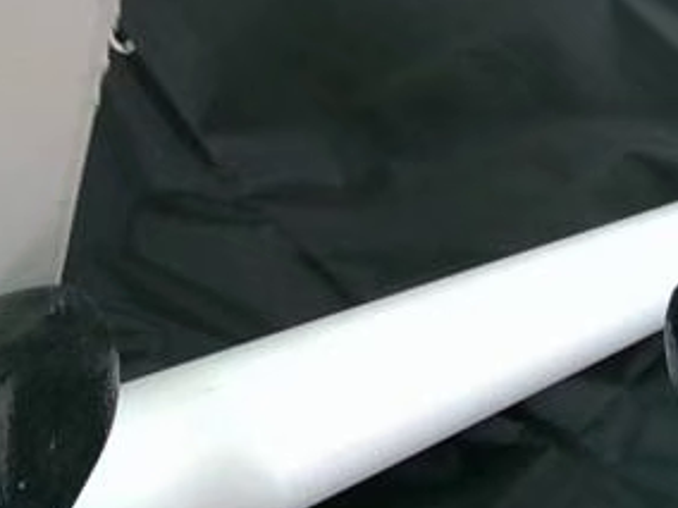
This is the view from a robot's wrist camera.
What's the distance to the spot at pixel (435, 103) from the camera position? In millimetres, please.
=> 283 mm
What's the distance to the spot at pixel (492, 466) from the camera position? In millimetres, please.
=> 218 mm
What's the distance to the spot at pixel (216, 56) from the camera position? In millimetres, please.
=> 263 mm
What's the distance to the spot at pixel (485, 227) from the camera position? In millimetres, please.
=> 260 mm
